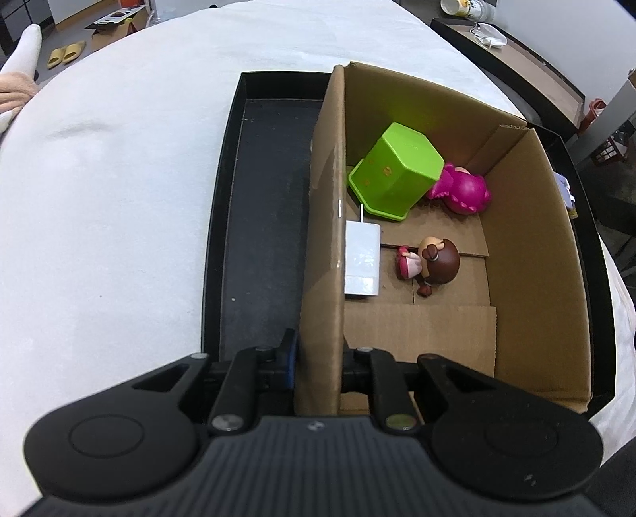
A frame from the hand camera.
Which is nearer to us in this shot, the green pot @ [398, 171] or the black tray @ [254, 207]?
green pot
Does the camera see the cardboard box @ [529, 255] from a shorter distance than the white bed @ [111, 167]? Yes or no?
yes
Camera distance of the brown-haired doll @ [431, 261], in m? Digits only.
0.198
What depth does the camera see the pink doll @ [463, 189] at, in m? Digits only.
0.213
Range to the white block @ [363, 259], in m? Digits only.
0.191
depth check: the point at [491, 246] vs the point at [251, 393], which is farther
point at [491, 246]
